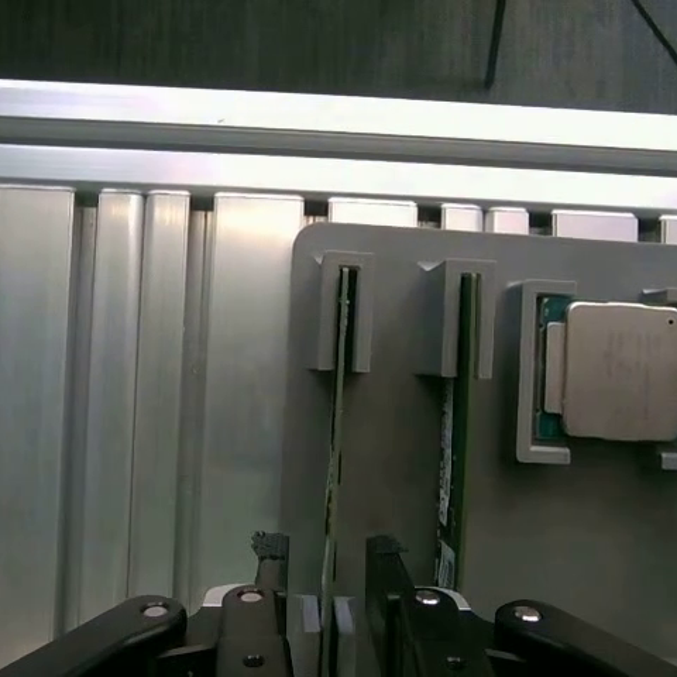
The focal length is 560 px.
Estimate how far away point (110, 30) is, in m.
1.037
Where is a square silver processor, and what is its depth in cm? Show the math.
Pixel: (622, 380)
Edge pixels: (623, 303), (623, 440)
Apparent size = 440 − 303 = 137 px
Real size ≈ 4.3 cm
Depth = focal length × real size / apparent size = 560 × 4.3 / 137 = 17.6 cm
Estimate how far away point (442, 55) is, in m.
1.068
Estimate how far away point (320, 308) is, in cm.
16.6
